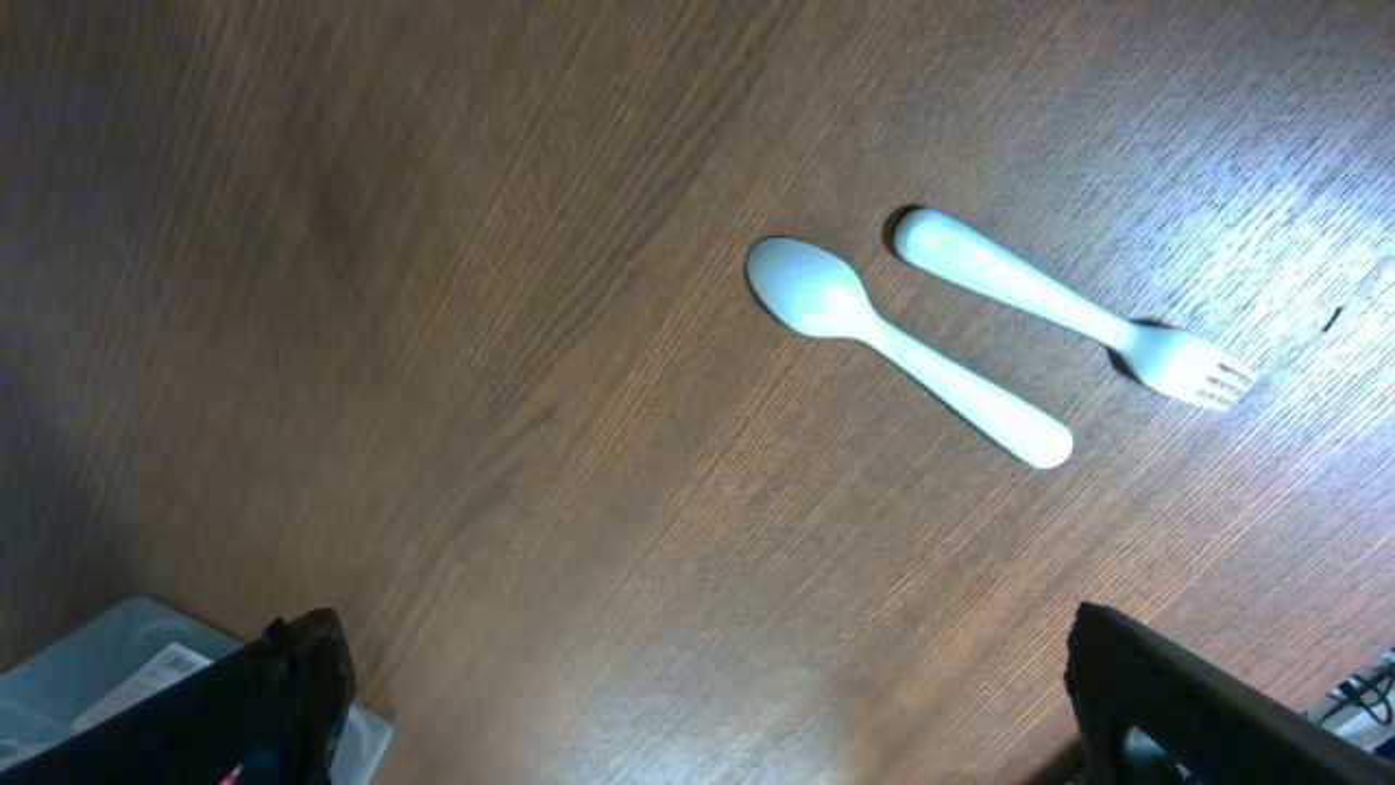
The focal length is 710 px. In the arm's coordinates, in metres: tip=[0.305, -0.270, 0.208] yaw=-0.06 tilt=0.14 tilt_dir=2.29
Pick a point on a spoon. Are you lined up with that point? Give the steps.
Spoon: pixel (807, 284)
Spot straight below the gripper: (744, 308)
Gap right in the image ≈ 0.025 m
Gap up in the image ≈ 0.014 m
Image right, in the arm's axes = (cos(yaw), sin(yaw)) = (cos(-0.06), sin(-0.06)) = (0.998, -0.060)
Image up, in the arm's axes = (-sin(yaw), cos(yaw)) = (0.060, 0.998)
Move = gap right * image right + gap up * image up = 0.025 * (0.998, -0.060) + 0.014 * (0.060, 0.998) = (0.026, 0.012) m
Goal = tip + move = (0.305, -0.270) + (0.026, 0.012) = (0.331, -0.258) m
Length of the move = sqrt(0.026^2 + 0.012^2) = 0.029 m
Lined up (within 0.02 m)? 0.029 >= 0.02, so no
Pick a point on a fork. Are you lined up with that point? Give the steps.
Fork: pixel (1184, 367)
Spot straight below the gripper: (744, 308)
Gap right in the image ≈ 0.175 m
Gap up in the image ≈ -0.016 m
Image right, in the arm's axes = (cos(yaw), sin(yaw)) = (cos(-0.06), sin(-0.06)) = (0.998, -0.060)
Image up, in the arm's axes = (-sin(yaw), cos(yaw)) = (0.060, 0.998)
Move = gap right * image right + gap up * image up = 0.175 * (0.998, -0.060) + (-0.016) * (0.060, 0.998) = (0.174, -0.026) m
Goal = tip + move = (0.305, -0.270) + (0.174, -0.026) = (0.479, -0.296) m
Length of the move = sqrt(0.174^2 + (-0.026)^2) = 0.176 m
Lined up (within 0.02 m)? 0.176 >= 0.02, so no
